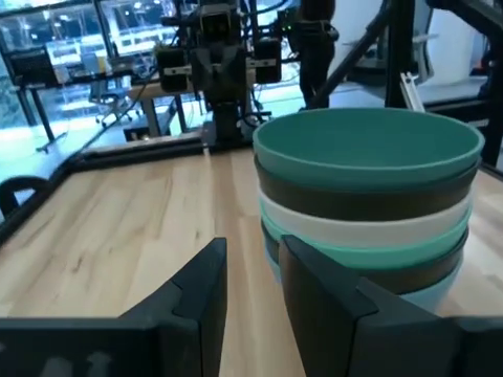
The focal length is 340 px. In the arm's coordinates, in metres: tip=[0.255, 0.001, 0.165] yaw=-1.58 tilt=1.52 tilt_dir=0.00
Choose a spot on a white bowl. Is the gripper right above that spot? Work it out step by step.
White bowl: pixel (357, 235)
Going straight down, the gripper lands: below the image
Offset right in the image ~ 0.063 m
Offset up in the image ~ 0.080 m
Image right, in the arm's axes = (cos(yaw), sin(yaw)) = (cos(-1.58), sin(-1.58)) = (-0.009, -1.000)
Image up, in the arm's axes = (-sin(yaw), cos(yaw)) = (1.000, -0.009)
Move = offset right * image right + offset up * image up = 0.063 * (-0.009, -1.000) + 0.080 * (1.000, -0.009) = (0.079, -0.064) m
Target = tip + move = (0.255, 0.001) + (0.079, -0.064) = (0.334, -0.063) m
Length of the move = sqrt(0.079**2 + (-0.064)**2) = 0.102 m
Lined up (within 0.02 m)? 0.102 >= 0.02, so no
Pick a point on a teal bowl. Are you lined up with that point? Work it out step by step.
Teal bowl: pixel (332, 148)
Going straight down, the gripper lands: below the image
Offset right in the image ~ 0.086 m
Offset up in the image ~ 0.206 m
Image right, in the arm's axes = (cos(yaw), sin(yaw)) = (cos(-1.58), sin(-1.58)) = (-0.009, -1.000)
Image up, in the arm's axes = (-sin(yaw), cos(yaw)) = (1.000, -0.009)
Move = offset right * image right + offset up * image up = 0.086 * (-0.009, -1.000) + 0.206 * (1.000, -0.009) = (0.205, -0.088) m
Target = tip + move = (0.255, 0.001) + (0.205, -0.088) = (0.460, -0.087) m
Length of the move = sqrt(0.205**2 + (-0.088)**2) = 0.223 m
Lined up (within 0.02 m)? 0.223 >= 0.02, so no
